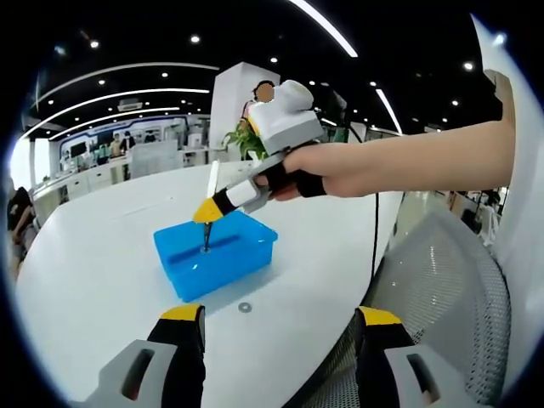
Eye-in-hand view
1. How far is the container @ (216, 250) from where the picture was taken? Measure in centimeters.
~29.9 centimeters
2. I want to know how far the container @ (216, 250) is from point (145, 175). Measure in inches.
~60.4 inches
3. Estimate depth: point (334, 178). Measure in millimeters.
~174 millimeters
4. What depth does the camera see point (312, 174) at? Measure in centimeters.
~19.6 centimeters
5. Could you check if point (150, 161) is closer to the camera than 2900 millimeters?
yes
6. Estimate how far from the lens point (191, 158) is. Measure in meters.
~3.172 meters
